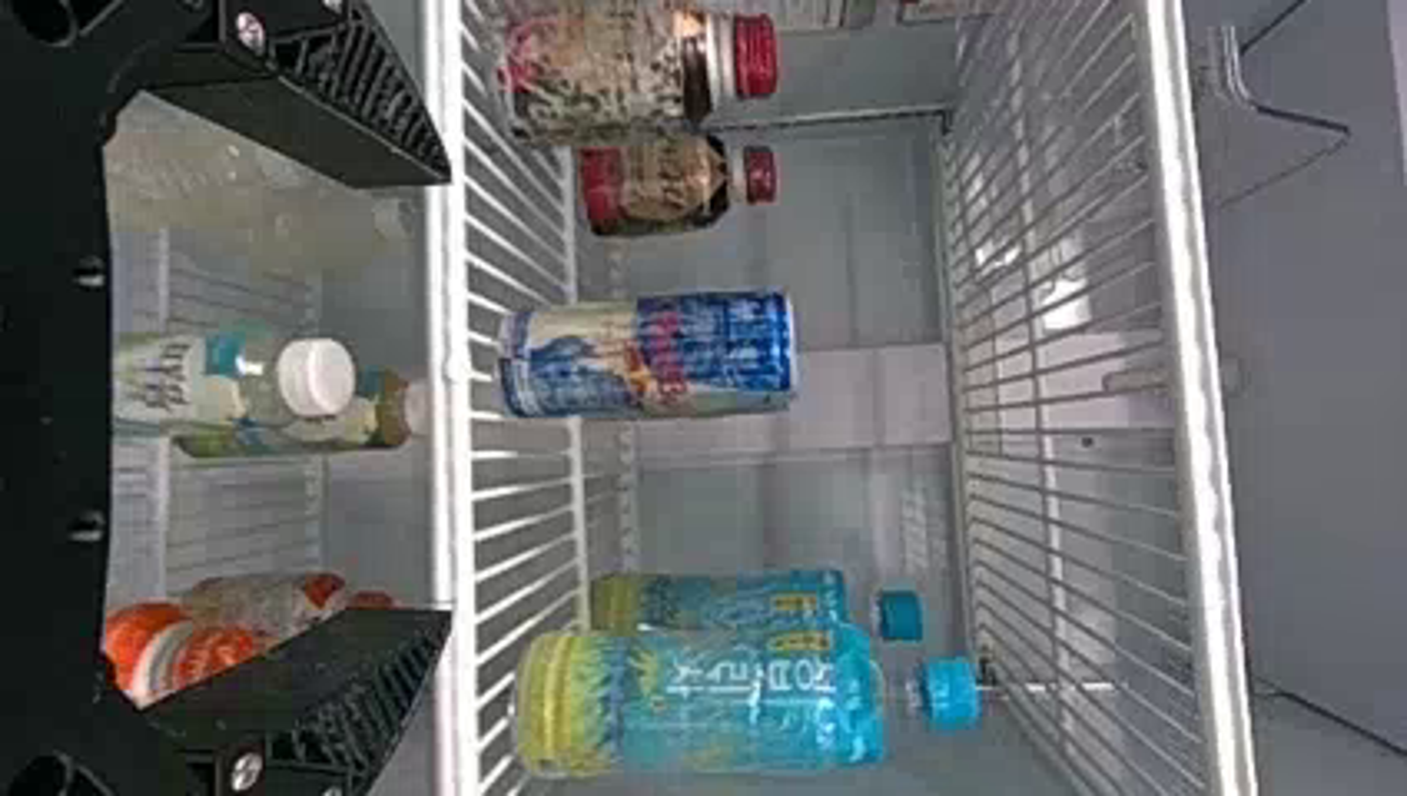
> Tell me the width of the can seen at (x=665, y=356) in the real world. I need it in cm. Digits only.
5.2
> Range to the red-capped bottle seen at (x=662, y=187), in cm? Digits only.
46.6
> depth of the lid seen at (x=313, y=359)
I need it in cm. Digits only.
35.9
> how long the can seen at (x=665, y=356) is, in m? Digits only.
0.129
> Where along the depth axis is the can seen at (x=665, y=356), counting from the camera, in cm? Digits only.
31.4
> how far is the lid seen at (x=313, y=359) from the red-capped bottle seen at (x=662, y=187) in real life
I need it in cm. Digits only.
23.0
